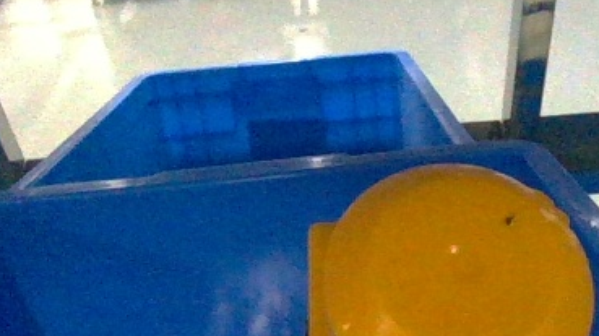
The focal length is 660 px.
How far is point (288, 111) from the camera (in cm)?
82.1
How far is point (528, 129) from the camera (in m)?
0.829
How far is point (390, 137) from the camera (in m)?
0.832
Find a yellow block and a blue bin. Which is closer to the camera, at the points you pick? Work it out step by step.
Yellow block: at (453, 281), depth ≈ 6.4 cm
Blue bin: at (364, 103), depth ≈ 81.2 cm
Depths: 6.4 < 81.2
Closer to the camera: yellow block
